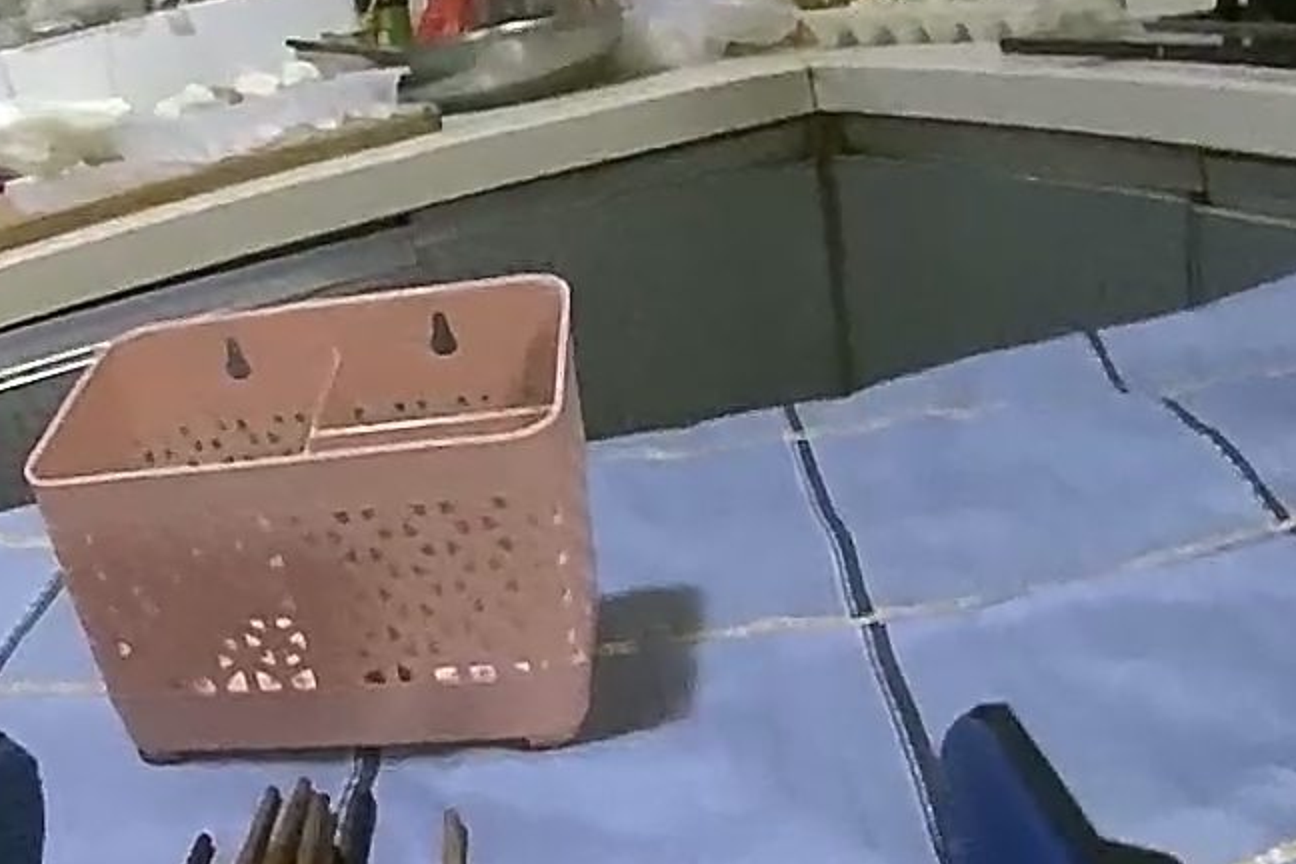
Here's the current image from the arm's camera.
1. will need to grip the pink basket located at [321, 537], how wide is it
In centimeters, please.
16.1 cm
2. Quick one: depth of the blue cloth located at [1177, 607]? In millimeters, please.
354 mm
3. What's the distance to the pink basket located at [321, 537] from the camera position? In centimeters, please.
34.7 cm
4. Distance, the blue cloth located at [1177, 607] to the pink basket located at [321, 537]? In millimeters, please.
274 mm
